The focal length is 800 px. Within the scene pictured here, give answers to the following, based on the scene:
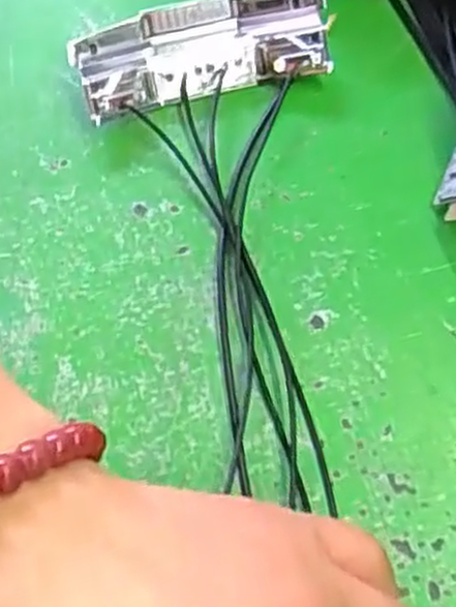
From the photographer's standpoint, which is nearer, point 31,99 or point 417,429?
point 417,429

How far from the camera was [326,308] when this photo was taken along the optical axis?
273 mm

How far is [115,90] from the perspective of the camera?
0.976 feet

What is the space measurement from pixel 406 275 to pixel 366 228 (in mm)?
23

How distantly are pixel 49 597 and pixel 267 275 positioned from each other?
0.465ft

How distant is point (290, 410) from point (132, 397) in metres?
0.051

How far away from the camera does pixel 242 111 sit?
306 mm

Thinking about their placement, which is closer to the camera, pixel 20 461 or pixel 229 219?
pixel 20 461

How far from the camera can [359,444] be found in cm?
25.4

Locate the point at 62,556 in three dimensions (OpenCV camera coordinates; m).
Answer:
(-0.034, 0.052, 0.170)

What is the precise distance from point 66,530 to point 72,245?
0.137 m

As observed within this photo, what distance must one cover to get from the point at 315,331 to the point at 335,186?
59mm

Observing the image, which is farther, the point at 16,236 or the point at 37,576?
the point at 16,236

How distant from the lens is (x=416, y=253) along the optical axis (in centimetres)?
28.1

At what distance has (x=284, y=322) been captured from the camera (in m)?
0.272

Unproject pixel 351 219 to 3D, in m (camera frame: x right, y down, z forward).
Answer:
(0.044, -0.031, 0.288)

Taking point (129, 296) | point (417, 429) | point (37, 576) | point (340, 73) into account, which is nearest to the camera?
point (37, 576)

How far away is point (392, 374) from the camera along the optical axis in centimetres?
26.3

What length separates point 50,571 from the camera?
16.8 cm

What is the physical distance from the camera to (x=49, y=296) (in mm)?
282

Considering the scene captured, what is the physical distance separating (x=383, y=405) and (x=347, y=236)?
6.2 cm

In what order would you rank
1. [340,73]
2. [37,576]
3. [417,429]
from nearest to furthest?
[37,576], [417,429], [340,73]

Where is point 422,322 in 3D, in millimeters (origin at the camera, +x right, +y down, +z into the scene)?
(64, 5, 270)
